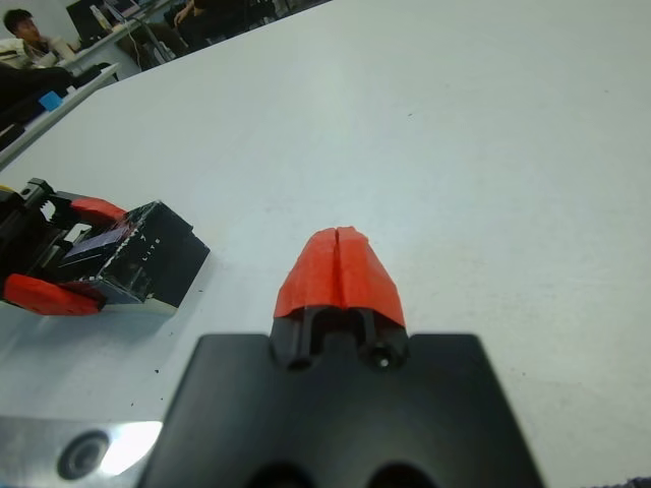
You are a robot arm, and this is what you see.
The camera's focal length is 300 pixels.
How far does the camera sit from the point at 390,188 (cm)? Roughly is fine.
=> Approx. 17 centimeters.
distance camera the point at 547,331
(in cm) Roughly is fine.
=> Approx. 10 centimeters.
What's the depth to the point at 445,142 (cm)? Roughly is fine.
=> Approx. 18 centimeters.
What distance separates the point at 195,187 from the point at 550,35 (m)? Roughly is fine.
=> Approx. 0.30 meters.
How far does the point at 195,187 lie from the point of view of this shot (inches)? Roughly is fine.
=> Approx. 10 inches.
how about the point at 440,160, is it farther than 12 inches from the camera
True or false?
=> False.
